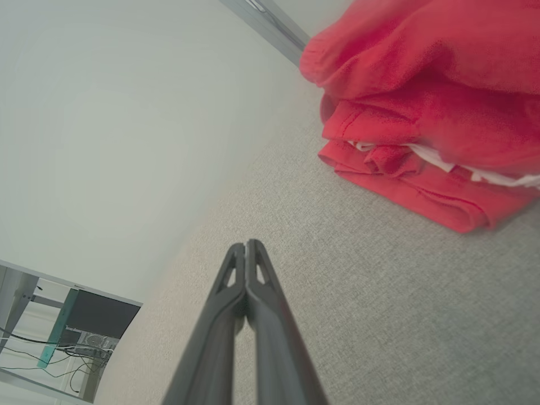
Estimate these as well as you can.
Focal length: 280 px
<question>How much depth separates the surface at (82, 262) from the surface at (99, 334), in centimeters?</question>
<answer>39.6 cm.</answer>
<question>i need the depth for the surface at (499, 20)
Measure in centimeters.</question>
<answer>11.3 cm.</answer>
<question>Camera distance of the surface at (13, 286), in centimeters?</question>
<answer>85.6 cm.</answer>
<question>How far does the camera sit from the surface at (124, 121), in centimeters?</question>
<answer>63.7 cm.</answer>
<question>Camera distance of the surface at (247, 189), in centimeters?</question>
<answer>36.5 cm.</answer>
